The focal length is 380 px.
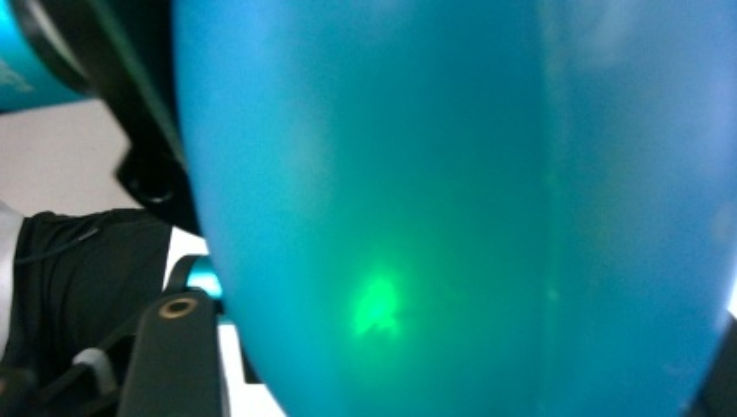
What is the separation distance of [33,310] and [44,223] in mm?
107

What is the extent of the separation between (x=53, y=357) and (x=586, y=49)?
1.560 ft

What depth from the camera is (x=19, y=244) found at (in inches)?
15.02

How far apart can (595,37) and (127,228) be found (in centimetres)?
44.6

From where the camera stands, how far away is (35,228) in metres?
0.401

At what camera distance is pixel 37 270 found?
363mm

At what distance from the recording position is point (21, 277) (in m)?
0.358

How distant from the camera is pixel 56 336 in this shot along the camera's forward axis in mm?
355

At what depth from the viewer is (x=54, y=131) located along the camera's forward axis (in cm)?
112.3

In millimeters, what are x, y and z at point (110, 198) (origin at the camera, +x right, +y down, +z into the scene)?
(-707, -25, 1030)

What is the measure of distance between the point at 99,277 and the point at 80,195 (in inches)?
34.26

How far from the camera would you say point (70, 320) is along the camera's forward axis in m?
0.354

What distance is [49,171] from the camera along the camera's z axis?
42.09 inches

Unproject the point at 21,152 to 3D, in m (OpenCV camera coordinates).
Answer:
(-1.013, -0.164, 1.099)

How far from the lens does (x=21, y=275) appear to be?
0.359 metres

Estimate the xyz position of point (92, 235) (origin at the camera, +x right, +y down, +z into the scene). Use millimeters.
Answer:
(-283, 28, 386)
